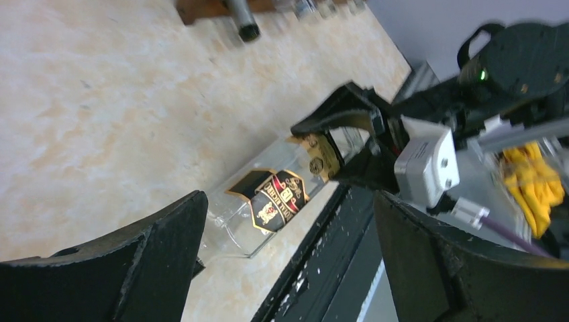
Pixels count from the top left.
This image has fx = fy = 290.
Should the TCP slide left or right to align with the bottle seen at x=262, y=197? The answer is left.
